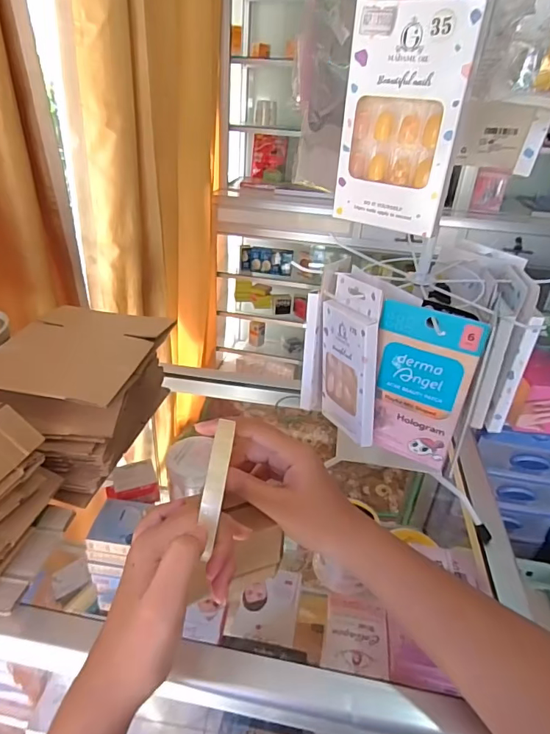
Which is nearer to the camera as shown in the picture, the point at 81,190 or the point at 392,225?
the point at 392,225

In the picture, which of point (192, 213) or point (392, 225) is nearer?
point (392, 225)

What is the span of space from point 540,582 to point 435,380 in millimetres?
419

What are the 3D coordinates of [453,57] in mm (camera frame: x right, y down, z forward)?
(92, -160, 234)

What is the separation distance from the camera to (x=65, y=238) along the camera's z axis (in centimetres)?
87.0

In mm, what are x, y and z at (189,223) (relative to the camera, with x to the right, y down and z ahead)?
(-287, -481, 1494)

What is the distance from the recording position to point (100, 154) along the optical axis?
1039 mm

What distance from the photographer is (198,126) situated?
1395 mm

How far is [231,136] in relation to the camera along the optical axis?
1883 mm

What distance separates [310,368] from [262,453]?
0.327 feet

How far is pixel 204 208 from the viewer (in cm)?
154.5

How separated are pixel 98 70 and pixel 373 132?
3.054 ft

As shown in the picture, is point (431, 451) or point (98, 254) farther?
point (98, 254)

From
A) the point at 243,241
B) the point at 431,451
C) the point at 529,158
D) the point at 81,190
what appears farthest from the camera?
the point at 243,241

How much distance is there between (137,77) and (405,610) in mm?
1154

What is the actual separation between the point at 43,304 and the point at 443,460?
0.798 meters

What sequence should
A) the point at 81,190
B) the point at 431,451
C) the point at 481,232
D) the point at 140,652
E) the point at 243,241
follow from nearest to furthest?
1. the point at 140,652
2. the point at 431,451
3. the point at 81,190
4. the point at 481,232
5. the point at 243,241

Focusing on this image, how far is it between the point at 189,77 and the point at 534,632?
146.6 cm

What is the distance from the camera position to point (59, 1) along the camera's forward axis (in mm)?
888

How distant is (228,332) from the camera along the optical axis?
2.441 metres

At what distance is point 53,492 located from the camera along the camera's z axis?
1.395ft

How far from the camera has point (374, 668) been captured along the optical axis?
0.524 meters

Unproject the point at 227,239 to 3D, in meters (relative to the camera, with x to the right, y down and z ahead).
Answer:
(-0.225, -0.603, 2.119)
